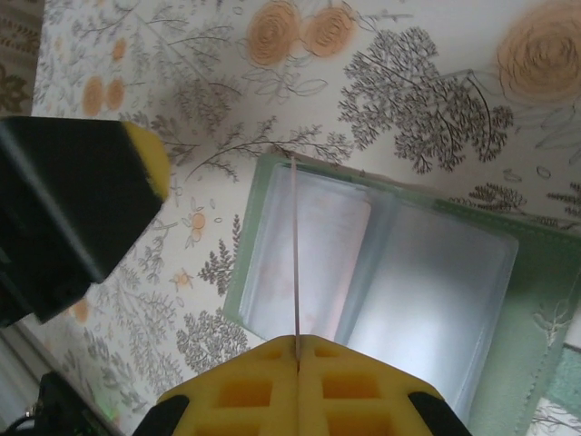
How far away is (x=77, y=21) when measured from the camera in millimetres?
358

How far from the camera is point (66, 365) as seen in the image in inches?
13.88

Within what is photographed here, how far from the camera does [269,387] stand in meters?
0.070

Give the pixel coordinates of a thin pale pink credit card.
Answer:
(294, 245)

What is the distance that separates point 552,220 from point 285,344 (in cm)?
11.6

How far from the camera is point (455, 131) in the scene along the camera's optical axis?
0.154 m

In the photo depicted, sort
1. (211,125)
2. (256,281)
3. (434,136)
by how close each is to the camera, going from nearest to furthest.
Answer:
(434,136)
(256,281)
(211,125)

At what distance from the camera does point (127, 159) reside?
13.1 centimetres

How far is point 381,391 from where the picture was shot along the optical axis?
6.4cm

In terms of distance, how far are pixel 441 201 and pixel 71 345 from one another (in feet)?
1.215

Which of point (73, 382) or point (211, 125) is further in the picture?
point (73, 382)

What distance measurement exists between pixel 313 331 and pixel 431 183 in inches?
3.73

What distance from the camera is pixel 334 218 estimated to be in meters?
0.179

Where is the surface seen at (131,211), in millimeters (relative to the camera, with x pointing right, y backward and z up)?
(-61, -132, 2)

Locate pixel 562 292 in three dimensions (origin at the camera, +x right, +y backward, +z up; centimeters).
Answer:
(10.1, -13.1, -2.8)

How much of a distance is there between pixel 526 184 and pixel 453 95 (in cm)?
4.9

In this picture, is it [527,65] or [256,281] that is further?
[256,281]

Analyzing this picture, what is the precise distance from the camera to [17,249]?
0.371ft
